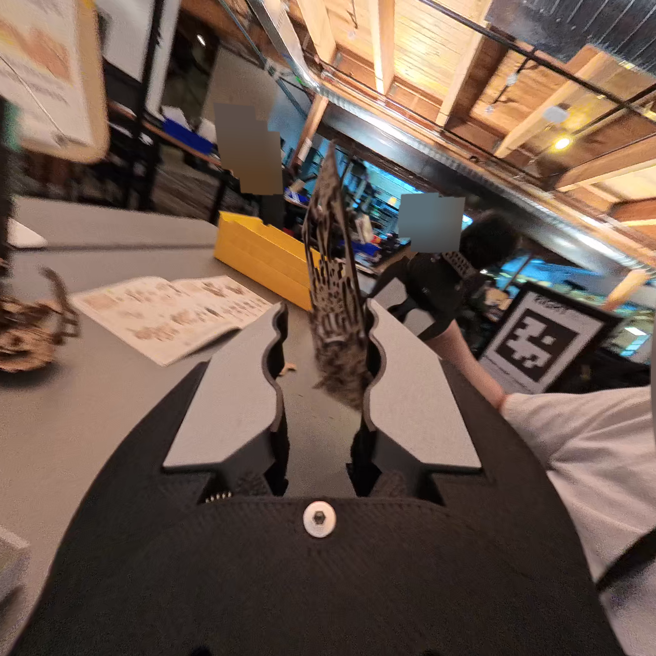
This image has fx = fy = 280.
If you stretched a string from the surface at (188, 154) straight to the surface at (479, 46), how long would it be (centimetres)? 363.7 centimetres
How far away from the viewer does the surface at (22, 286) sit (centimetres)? 29.5 centimetres
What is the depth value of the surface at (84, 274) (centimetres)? 36.3 centimetres
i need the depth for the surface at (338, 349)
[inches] 7.5 inches
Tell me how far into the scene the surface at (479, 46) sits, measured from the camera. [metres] 3.239 metres
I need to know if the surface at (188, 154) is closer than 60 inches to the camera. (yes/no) no
